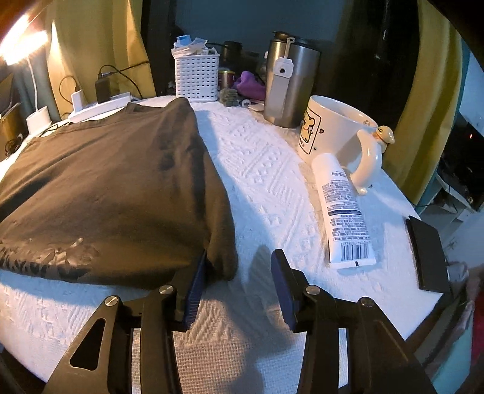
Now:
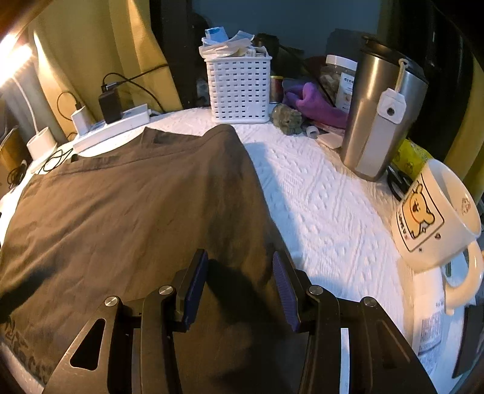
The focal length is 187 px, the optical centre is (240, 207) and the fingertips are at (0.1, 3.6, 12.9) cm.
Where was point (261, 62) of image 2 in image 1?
[211, 58]
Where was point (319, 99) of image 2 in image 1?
[252, 81]
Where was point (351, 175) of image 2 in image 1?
[269, 124]
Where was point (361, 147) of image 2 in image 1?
[269, 100]
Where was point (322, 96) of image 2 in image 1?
[255, 80]
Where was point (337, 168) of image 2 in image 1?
[258, 120]
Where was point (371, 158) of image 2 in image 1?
[275, 105]
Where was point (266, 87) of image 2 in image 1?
[215, 75]
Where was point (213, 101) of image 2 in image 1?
[177, 86]
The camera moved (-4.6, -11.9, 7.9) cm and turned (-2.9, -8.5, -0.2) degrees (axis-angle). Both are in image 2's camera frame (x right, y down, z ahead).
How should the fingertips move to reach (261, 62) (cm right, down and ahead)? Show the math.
Match in image 1: (211, 58)
Lens distortion: too large to triangulate
Depth ≈ 20.5 cm
Right of the camera ≈ 3.0 cm
Down from the camera ≈ -20.5 cm
Offset = (right, down, depth) - fingertips = (3.0, -20.5, 20.5) - (0.1, 3.6, 12.9) = (2.9, -24.1, 7.6) cm
Between the fingers? no
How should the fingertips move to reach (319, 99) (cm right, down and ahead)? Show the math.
Match in image 1: (252, 81)
Lens distortion: too large to triangulate
Depth ≈ 22.8 cm
Right of the camera ≈ 11.9 cm
Down from the camera ≈ -16.1 cm
Offset = (right, down, depth) - fingertips = (11.9, -16.1, 22.8) - (0.1, 3.6, 12.9) = (11.8, -19.7, 9.9) cm
Between the fingers? no
